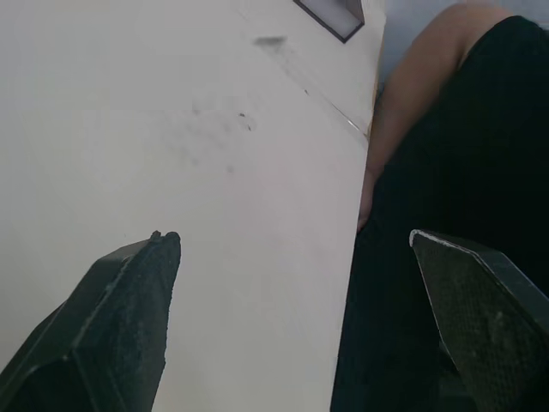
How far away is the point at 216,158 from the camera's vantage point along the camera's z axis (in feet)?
0.729

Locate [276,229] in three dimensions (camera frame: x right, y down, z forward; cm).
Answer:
(0.1, 1.5, 22.7)

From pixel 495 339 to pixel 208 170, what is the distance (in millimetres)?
178

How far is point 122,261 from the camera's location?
70 millimetres

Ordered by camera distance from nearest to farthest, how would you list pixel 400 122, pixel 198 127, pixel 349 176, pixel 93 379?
pixel 93 379, pixel 198 127, pixel 349 176, pixel 400 122

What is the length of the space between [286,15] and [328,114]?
13.2cm

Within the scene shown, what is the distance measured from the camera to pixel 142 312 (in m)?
0.071

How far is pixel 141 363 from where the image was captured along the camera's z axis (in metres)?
0.068

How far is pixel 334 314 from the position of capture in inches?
8.93

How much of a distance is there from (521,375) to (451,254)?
2.8 centimetres

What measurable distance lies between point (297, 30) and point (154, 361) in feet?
1.256

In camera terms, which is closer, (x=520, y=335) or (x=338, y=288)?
(x=520, y=335)

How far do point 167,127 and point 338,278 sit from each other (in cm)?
15.4

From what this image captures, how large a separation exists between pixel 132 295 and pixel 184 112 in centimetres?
17.8

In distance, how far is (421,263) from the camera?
99 mm

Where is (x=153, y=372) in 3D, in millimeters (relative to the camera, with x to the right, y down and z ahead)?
(-27, 37, 74)

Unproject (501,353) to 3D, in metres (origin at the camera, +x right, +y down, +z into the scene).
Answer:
(0.042, 0.027, 0.063)

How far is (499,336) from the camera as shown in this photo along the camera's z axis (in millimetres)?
63

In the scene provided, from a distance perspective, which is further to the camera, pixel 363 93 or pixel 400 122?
pixel 400 122

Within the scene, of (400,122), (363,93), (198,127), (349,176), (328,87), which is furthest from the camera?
(400,122)

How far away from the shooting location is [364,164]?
1.145 feet

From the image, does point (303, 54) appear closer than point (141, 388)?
No

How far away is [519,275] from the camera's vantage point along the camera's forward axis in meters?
0.065
